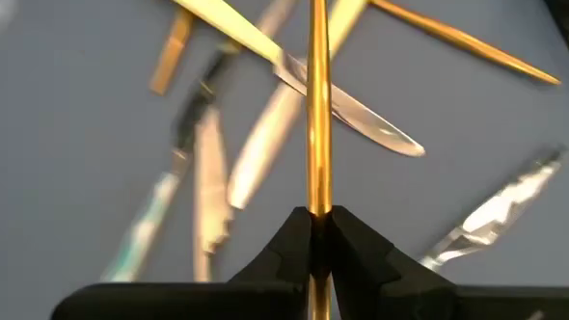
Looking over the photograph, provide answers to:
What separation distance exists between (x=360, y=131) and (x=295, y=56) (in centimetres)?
6.6

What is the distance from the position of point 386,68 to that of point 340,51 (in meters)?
0.032

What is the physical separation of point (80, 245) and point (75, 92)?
9.5cm

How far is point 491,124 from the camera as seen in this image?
19.5cm

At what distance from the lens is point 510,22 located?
21.7 centimetres

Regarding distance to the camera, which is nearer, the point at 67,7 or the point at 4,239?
the point at 4,239

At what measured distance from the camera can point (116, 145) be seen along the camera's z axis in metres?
0.188

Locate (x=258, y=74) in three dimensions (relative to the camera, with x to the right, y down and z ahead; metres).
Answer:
(-0.016, -0.055, 0.202)

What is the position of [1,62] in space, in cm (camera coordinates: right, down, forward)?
(-18.1, -6.3, 20.1)

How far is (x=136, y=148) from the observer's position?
0.613 ft

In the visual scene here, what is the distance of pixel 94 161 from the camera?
0.184 metres

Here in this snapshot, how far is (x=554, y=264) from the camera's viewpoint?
17.2cm

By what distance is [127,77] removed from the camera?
0.656 feet

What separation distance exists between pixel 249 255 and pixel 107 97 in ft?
0.432

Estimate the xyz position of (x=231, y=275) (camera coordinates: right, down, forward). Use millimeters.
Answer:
(-28, 62, 168)

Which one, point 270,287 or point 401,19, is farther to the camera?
point 401,19

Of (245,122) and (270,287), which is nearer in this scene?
(270,287)

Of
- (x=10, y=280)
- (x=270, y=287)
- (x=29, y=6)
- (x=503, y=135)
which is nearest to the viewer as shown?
(x=270, y=287)

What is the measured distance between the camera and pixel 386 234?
175 mm

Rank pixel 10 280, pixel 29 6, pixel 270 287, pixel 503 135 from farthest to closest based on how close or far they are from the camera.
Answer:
1. pixel 29 6
2. pixel 503 135
3. pixel 10 280
4. pixel 270 287

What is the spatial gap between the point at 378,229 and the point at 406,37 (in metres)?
0.132

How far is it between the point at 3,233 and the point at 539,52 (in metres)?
0.351

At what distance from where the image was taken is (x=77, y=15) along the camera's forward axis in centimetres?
21.2
